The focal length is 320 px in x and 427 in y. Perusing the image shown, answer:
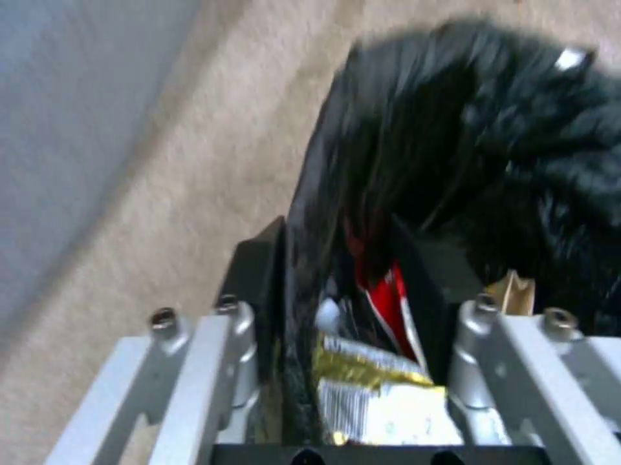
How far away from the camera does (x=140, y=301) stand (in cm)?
35.6

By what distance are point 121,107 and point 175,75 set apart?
0.366 ft

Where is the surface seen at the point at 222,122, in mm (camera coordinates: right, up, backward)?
(-127, 119, -445)

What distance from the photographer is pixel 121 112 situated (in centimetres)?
36.6

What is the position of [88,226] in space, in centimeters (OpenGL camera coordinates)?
(-26.6, 0.7, -37.2)

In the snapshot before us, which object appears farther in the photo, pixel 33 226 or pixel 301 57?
pixel 301 57

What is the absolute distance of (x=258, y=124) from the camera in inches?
17.85

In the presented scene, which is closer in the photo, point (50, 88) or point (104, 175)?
point (50, 88)

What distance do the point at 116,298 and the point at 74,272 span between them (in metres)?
0.05

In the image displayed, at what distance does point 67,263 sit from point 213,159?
190mm

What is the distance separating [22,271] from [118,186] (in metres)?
0.12

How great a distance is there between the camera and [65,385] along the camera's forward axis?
0.32m

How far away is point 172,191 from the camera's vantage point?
1.319 feet

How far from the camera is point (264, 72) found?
484mm

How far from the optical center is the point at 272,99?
47.1 cm

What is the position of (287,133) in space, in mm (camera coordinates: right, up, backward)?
(-37, 110, -457)

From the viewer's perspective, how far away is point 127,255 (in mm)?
369

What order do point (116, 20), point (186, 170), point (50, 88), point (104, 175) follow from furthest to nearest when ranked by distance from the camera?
point (186, 170)
point (104, 175)
point (116, 20)
point (50, 88)

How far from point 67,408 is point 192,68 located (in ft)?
1.17

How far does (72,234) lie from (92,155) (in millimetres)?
72

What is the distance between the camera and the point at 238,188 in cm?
41.8

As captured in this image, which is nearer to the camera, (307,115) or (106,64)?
(106,64)

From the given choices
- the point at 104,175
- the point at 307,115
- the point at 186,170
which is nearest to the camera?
the point at 104,175
